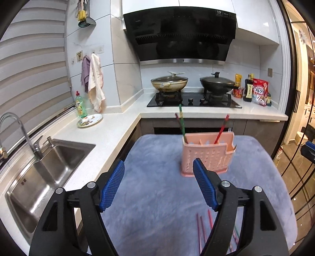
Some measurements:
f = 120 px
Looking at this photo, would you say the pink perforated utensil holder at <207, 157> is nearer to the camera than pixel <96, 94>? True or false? true
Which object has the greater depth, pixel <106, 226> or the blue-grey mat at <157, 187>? blue-grey mat at <157, 187>
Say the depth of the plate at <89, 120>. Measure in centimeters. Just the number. 76.4
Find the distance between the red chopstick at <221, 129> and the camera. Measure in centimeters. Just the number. 37.0
